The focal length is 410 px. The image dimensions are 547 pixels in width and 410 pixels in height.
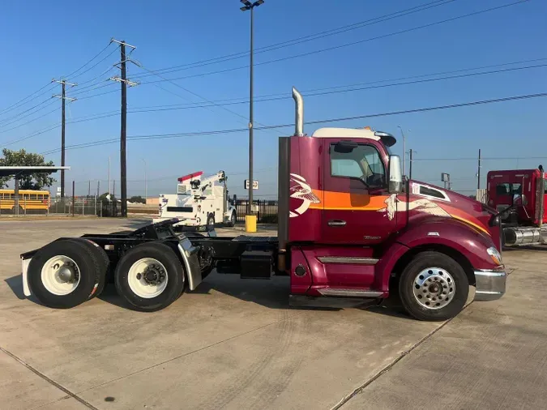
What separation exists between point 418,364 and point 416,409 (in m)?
0.97

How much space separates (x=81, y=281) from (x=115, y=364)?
7.86 ft

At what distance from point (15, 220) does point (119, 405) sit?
103 feet

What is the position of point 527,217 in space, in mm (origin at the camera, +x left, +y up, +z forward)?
(-7850, -389, 12820)

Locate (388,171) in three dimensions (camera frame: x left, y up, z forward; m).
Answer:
(-1.58, 0.46, 5.70)

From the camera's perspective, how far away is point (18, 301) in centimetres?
668

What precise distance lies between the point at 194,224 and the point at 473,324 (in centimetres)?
1516

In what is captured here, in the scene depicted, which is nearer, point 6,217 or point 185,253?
point 185,253

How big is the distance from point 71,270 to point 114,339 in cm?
197

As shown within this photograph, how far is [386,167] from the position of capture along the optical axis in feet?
19.0

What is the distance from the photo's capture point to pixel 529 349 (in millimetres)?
4707

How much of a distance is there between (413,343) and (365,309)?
150cm

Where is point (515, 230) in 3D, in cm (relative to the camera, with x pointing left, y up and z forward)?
(-703, -74, 1202)

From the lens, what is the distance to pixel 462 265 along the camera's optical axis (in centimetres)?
588

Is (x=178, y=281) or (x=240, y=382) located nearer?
(x=240, y=382)

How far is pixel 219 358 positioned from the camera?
436 centimetres

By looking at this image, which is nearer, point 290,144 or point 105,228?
point 290,144

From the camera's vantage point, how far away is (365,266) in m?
5.71

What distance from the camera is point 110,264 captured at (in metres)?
6.64

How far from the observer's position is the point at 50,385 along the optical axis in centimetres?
371

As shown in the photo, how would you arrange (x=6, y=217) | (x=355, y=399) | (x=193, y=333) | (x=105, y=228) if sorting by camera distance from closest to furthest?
(x=355, y=399), (x=193, y=333), (x=105, y=228), (x=6, y=217)

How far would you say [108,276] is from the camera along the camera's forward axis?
21.5ft

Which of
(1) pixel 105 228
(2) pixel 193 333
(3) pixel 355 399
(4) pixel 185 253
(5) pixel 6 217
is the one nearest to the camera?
(3) pixel 355 399
